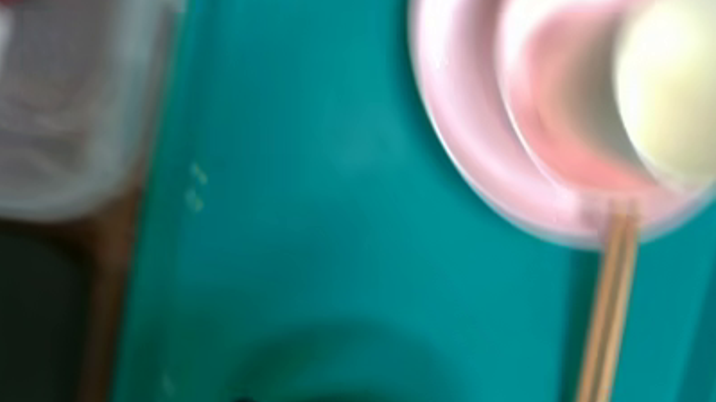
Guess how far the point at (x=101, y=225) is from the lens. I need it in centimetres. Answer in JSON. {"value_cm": 25.4}
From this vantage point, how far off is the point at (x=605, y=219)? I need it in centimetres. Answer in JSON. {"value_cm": 27.2}
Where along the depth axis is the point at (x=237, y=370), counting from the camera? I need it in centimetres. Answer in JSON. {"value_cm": 26.8}
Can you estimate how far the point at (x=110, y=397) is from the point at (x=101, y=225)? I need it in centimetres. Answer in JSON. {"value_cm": 7.4}
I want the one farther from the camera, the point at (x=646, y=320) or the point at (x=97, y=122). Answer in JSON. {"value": "point at (x=646, y=320)"}
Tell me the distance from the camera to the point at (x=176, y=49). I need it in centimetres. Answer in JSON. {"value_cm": 24.5}
